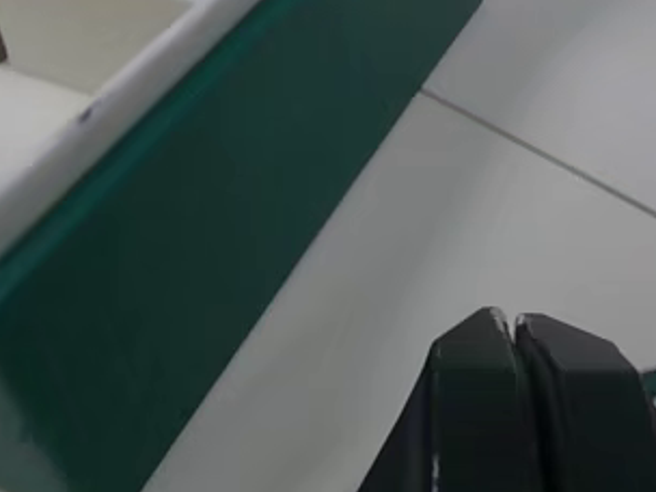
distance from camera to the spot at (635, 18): 9.0 inches.
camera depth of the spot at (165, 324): 5.1 inches.
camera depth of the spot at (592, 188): 7.2 inches.
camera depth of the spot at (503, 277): 6.6 inches.
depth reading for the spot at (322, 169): 6.5 inches.
